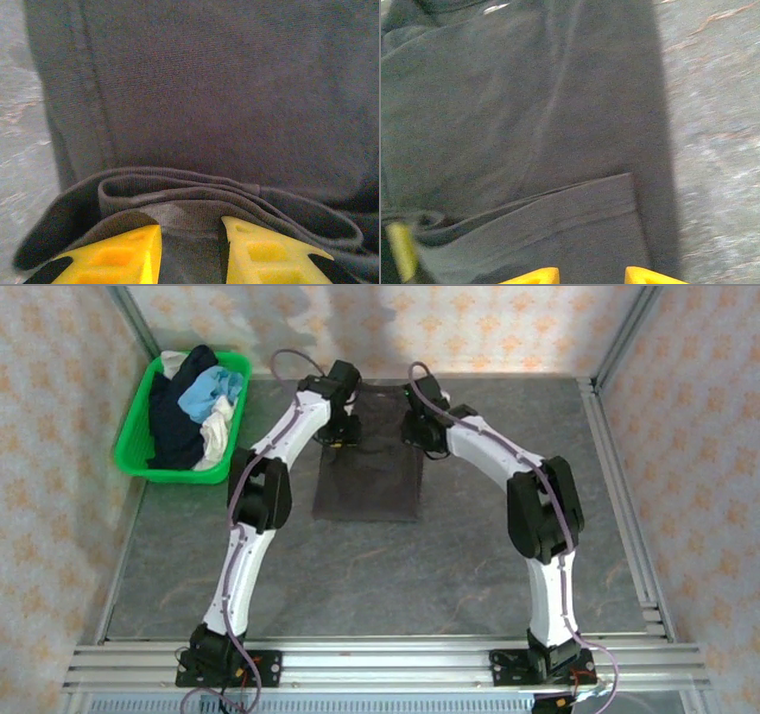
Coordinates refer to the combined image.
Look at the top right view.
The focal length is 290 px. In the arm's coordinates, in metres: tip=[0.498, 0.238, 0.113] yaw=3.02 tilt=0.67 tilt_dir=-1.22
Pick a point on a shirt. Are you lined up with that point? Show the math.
Shirt: pixel (487, 124)
Spot straight below the gripper: (640, 248)
Gap right in the image ≈ -0.119 m
Gap up in the image ≈ 0.090 m
Image right, in the arm's axes = (cos(yaw), sin(yaw)) = (cos(3.02), sin(3.02)) = (-0.993, 0.121)
Image up, in the arm's axes = (-sin(yaw), cos(yaw)) = (-0.121, -0.993)
Move = gap right × image right + gap up × image up = -0.119 × (-0.993, 0.121) + 0.090 × (-0.121, -0.993) = (0.107, -0.104) m
Target = tip + move = (0.498, 0.238) + (0.107, -0.104) = (0.605, 0.134) m
Distance to move = √(0.107² + (-0.104)²) = 0.149 m
Lined up (within 0.02 m)? 0.149 ≥ 0.02, so no
